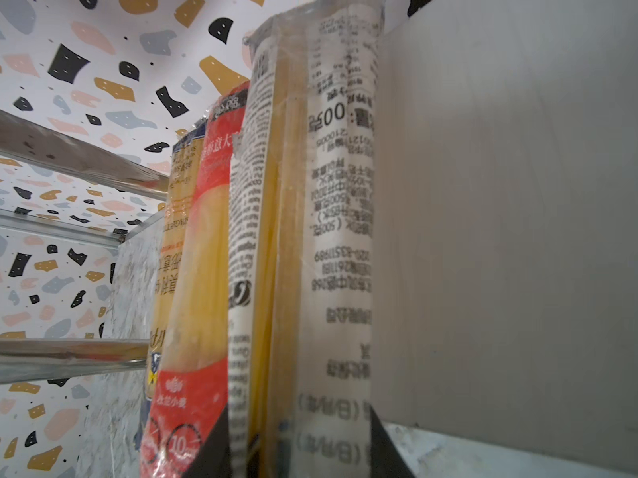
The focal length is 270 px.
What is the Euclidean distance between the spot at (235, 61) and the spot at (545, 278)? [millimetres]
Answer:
approx 311 mm
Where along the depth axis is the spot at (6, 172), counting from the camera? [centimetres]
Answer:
Around 42.3 cm.
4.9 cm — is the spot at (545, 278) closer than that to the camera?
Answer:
no
